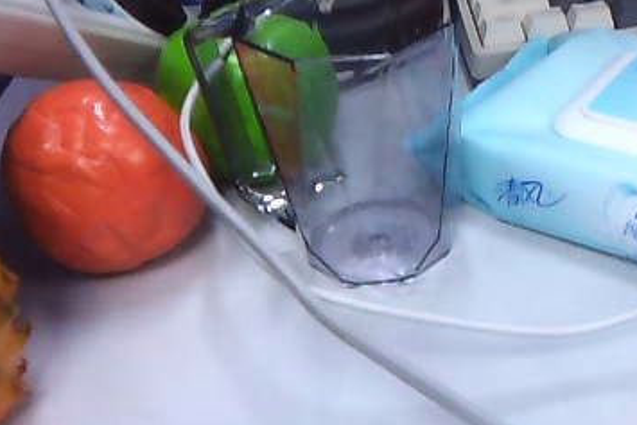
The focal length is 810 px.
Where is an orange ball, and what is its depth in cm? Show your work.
Pixel: (104, 203)
Opposite edges: (24, 115), (151, 257)
Span in pixels = √((151 − 24)² + (257 − 115)²) = 191 px
True span ≈ 7.1 cm
Distance from the camera = focal length × true span ÷ span in pixels = 810 × 7.1 ÷ 191 = 30.1 cm
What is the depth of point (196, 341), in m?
0.31
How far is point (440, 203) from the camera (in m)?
0.33
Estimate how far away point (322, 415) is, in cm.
27.8
